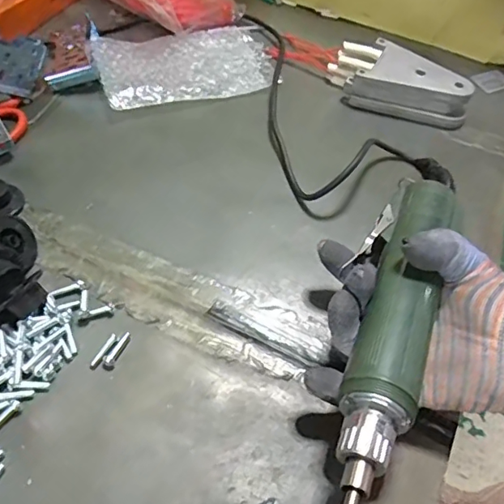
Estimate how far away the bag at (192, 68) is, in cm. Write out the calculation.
Opposite edges: (98, 74), (271, 61)
True size ≈ 16.7 cm
Apparent size = √((271 − 98)² + (74 − 61)²) = 173 px
Focal length ≈ 510 px
Distance = focal length × true size ÷ apparent size = 510 × 16.7 ÷ 173 = 49.2 cm
